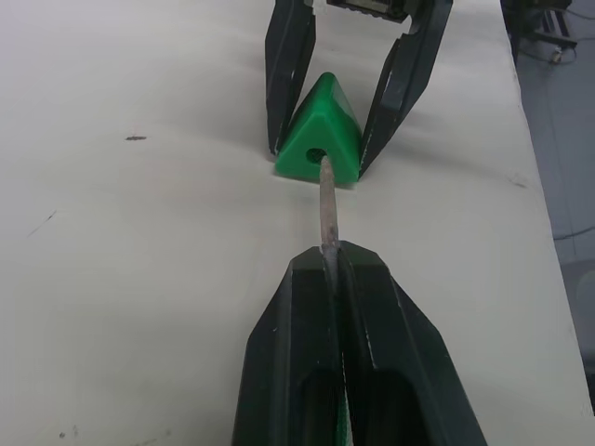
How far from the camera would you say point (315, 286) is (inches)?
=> roughly 2.8 in
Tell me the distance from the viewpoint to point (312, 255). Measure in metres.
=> roughly 0.085 m
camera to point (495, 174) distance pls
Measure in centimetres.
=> roughly 15.7 cm
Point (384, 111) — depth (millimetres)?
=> roughly 127 mm
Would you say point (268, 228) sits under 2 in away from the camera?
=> no
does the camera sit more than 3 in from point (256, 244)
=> yes
